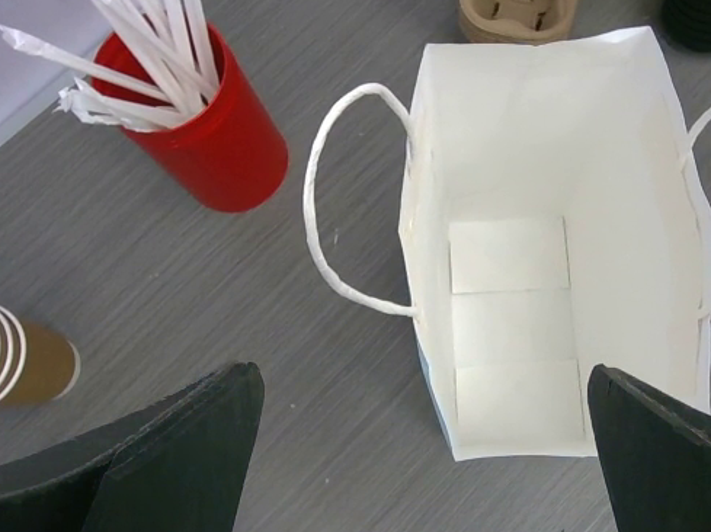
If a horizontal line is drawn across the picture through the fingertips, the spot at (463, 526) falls below it.
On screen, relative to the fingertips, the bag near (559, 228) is higher.
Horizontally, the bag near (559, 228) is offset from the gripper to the right.
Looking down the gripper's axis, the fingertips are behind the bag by 31.6 cm.
